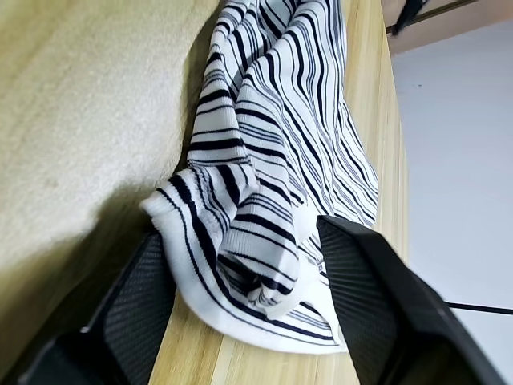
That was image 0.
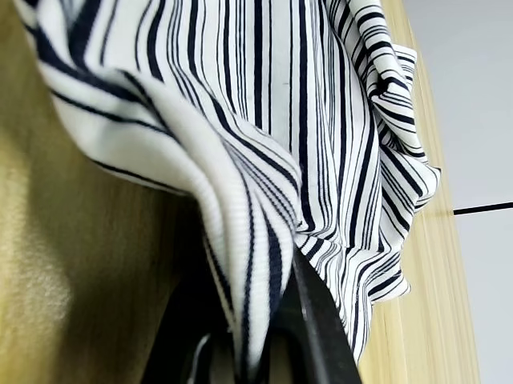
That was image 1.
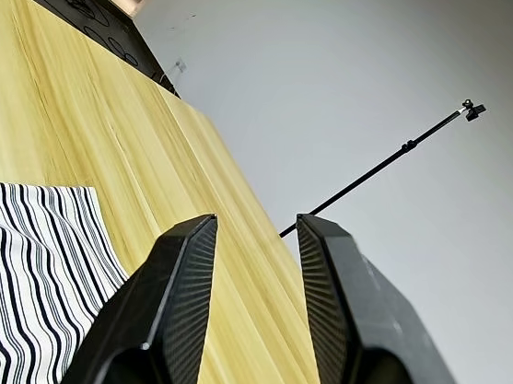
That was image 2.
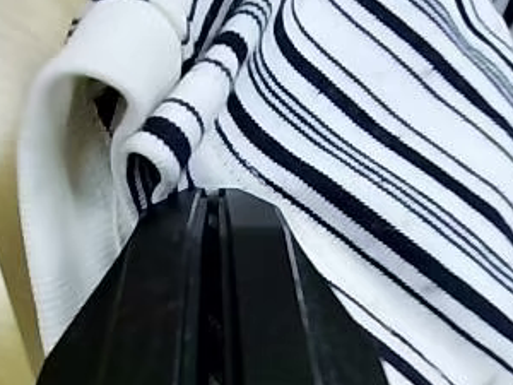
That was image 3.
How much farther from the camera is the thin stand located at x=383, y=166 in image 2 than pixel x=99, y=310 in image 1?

74.4 cm

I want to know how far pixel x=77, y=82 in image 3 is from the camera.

8.6 cm

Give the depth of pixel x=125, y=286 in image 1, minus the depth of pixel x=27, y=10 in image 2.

-41.1 cm

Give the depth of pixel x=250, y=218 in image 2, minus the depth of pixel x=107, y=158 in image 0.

67.4 cm

